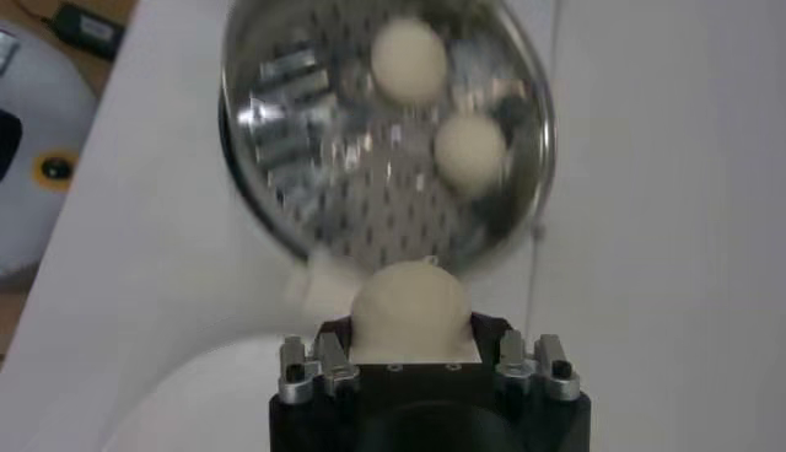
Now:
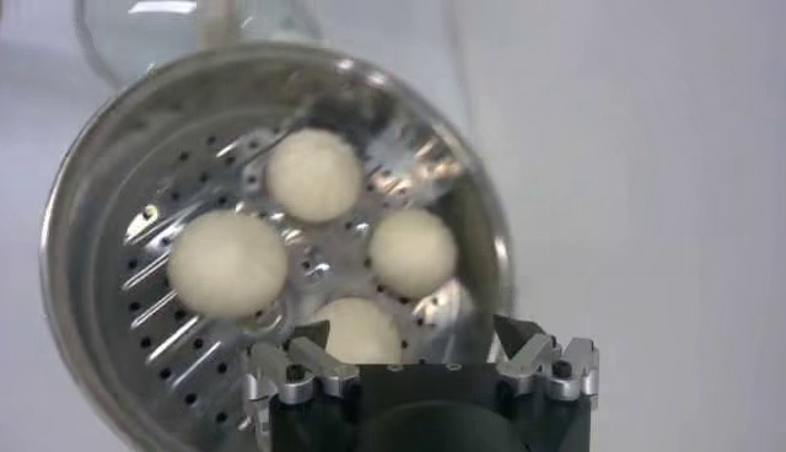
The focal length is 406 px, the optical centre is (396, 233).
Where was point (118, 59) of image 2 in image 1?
out of view
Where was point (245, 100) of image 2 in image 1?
out of view
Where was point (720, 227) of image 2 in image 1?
[748, 209]
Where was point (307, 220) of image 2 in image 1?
[393, 97]
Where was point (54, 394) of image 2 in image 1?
[167, 185]
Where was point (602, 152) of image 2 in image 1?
[665, 126]
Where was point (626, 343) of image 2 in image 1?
[629, 296]
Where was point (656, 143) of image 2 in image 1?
[718, 124]
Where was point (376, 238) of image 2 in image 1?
[444, 131]
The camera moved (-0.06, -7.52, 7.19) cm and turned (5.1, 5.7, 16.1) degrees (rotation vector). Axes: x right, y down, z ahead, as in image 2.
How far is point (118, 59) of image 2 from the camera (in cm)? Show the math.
Match in image 1: out of view, so can't triangulate
Depth by eye: about 45.0 cm
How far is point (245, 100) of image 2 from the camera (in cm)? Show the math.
Match in image 1: out of view, so can't triangulate
Depth by eye: about 31.9 cm
